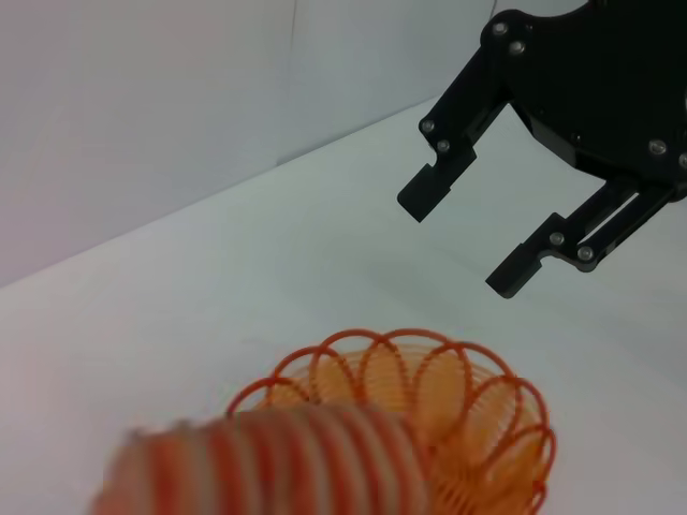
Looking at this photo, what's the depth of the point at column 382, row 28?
60.6 cm
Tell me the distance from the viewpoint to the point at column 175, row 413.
33.1 cm
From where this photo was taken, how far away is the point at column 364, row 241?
48.6 cm
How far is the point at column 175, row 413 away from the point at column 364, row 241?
20.7 cm
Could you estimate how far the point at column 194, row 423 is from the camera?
32.8 cm
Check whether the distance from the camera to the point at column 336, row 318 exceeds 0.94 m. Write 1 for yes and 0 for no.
0
